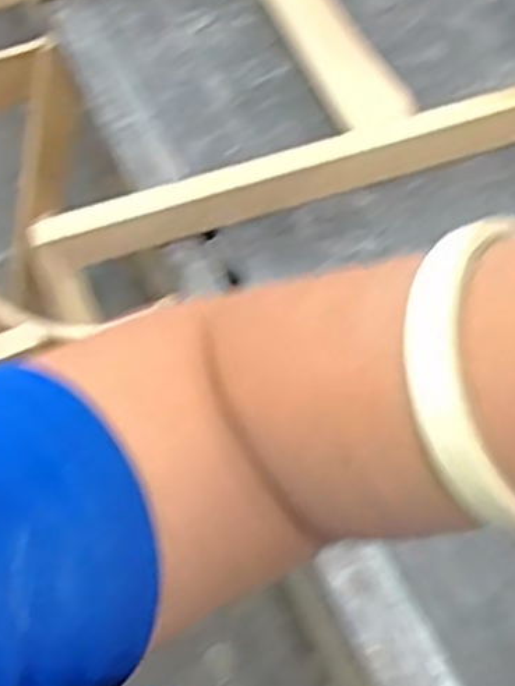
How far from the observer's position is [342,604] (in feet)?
2.406

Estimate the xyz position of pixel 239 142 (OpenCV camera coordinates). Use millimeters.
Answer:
(-19, -237, 1053)

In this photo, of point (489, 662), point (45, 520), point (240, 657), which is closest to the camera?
point (45, 520)

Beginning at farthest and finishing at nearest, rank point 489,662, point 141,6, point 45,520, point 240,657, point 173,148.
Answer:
point 240,657, point 141,6, point 173,148, point 489,662, point 45,520

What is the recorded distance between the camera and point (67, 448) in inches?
9.10

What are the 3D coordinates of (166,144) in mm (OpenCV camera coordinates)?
(-103, -234, 1055)

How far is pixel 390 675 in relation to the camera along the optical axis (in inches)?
27.65

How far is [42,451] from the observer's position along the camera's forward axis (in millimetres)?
229

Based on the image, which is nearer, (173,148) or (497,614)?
(497,614)

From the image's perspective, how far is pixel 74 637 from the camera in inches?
8.69

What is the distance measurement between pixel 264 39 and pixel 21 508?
999 mm

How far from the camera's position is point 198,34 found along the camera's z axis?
3.775 feet

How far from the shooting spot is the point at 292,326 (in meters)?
0.245

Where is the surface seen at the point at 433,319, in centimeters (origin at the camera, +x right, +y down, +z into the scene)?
(4.4, -0.6, 21.6)

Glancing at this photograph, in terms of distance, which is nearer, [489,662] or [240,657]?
[489,662]

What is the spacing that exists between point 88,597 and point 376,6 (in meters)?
1.093

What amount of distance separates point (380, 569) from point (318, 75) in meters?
0.626

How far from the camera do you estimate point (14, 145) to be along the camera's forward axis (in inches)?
51.44

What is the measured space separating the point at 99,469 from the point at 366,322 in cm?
7.7

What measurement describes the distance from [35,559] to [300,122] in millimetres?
899

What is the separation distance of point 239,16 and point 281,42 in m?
0.080

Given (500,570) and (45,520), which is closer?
(45,520)

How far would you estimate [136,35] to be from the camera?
1.162 m
